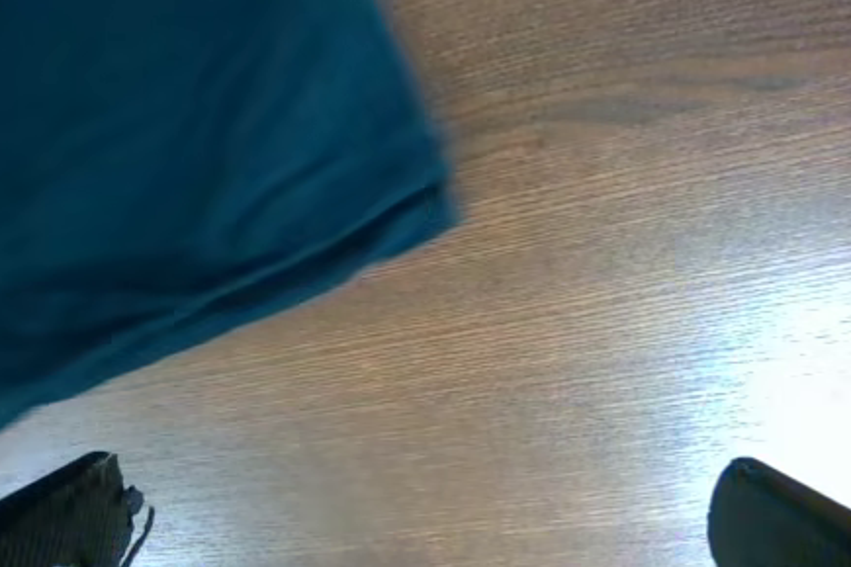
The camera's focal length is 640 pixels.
**how far do the fingers have to go forward to get to the navy garment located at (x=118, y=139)
Reply in plain English.**
It's 21.9 cm.

**How far is the navy garment displaced sideways from the gripper fingers? Reply in plain English.**
Roughly 14.2 cm left for the navy garment.

